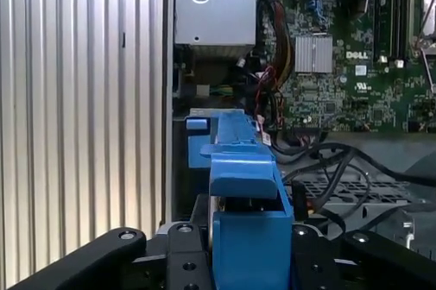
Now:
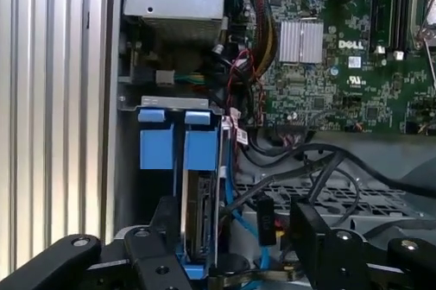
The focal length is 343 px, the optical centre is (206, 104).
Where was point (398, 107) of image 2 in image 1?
[400, 108]
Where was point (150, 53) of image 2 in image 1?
[191, 71]
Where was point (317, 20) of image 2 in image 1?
[327, 35]
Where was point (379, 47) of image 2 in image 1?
[382, 57]
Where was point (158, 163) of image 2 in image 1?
[201, 163]
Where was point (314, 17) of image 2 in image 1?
[324, 32]
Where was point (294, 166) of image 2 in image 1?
[310, 163]
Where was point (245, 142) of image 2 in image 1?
[269, 144]
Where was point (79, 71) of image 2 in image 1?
[118, 85]
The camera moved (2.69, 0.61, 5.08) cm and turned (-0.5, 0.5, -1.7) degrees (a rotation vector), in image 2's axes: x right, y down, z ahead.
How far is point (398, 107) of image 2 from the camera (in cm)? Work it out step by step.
Same point in image 1: (400, 108)
Lens distortion: small
Corrected for the turn = (400, 108) rotated by (0.5, -0.5, 1.7) degrees = (396, 111)
Shift in y = 111 − 107 = 4 px, too small to triangulate
Depth ≈ 36.5 cm
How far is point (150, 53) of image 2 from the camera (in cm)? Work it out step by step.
Same point in image 1: (191, 71)
Lens distortion: small
Corrected for the turn = (191, 71) rotated by (0.5, -0.5, 1.7) degrees = (189, 67)
Shift in x = 189 − 150 = 39 px
Pixels from centre = 189 − 206 = -17 px
Depth = (focal length × move right − pixels from centre × move ahead) ÷ shift = (343 × 2.69 − (-17) × 5.08) ÷ 39 = (922.67 − (-86.36)) ÷ 39 = 1009.03 ÷ 39 = 25.9 cm
